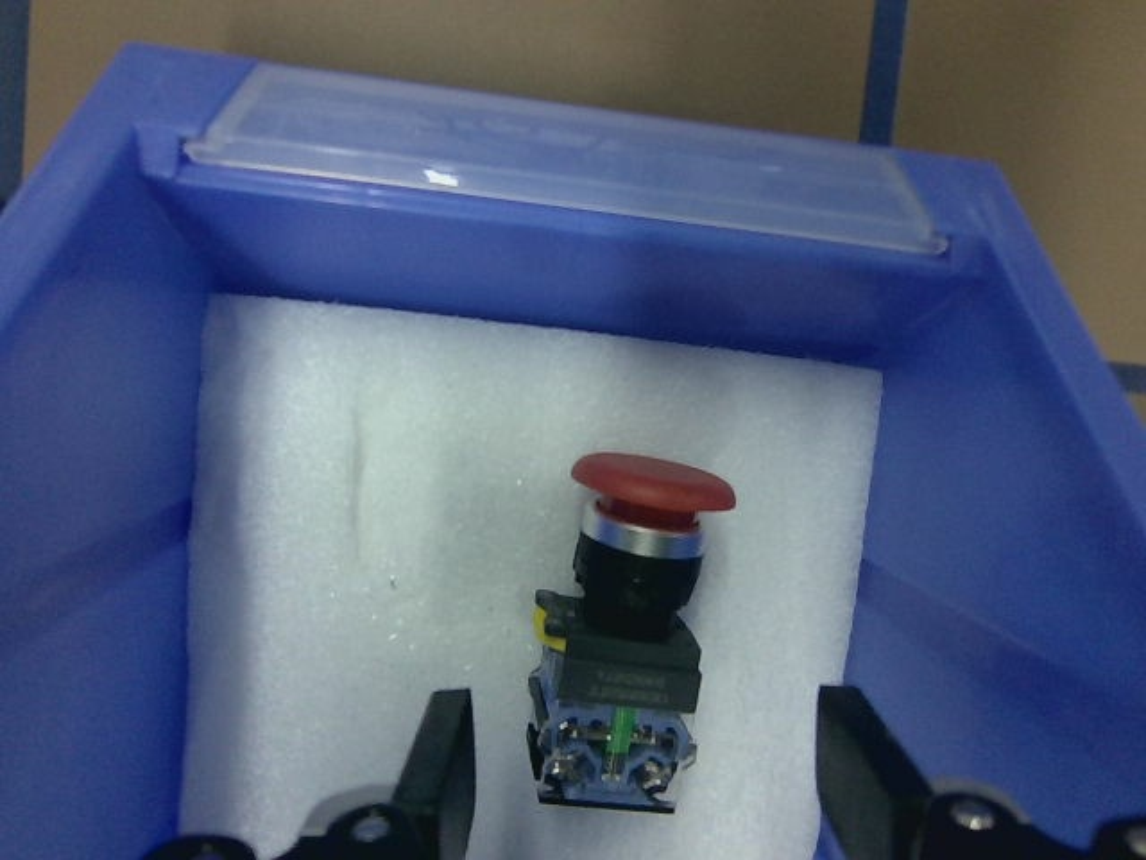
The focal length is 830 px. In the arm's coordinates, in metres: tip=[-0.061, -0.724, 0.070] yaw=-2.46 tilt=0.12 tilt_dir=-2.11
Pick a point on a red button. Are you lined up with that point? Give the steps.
Red button: at (627, 610)
Going straight down, the gripper lands at: (619, 675)
Gap right in the image ~ 0.003 m
Gap up in the image ~ 0.015 m
Image right, in the arm's axes = (cos(yaw), sin(yaw)) = (cos(-2.46), sin(-2.46)) = (-0.777, -0.630)
Image up, in the arm's axes = (-sin(yaw), cos(yaw)) = (0.630, -0.777)
Move = gap right * image right + gap up * image up = 0.003 * (-0.777, -0.630) + 0.015 * (0.630, -0.777) = (0.007, -0.014) m
New position = tip + move = (-0.061, -0.724) + (0.007, -0.014) = (-0.054, -0.738) m
Distance to move = sqrt(0.007**2 + (-0.014)**2) = 0.016 m
Lined up (within 0.02 m)? 0.016 < 0.02, so yes
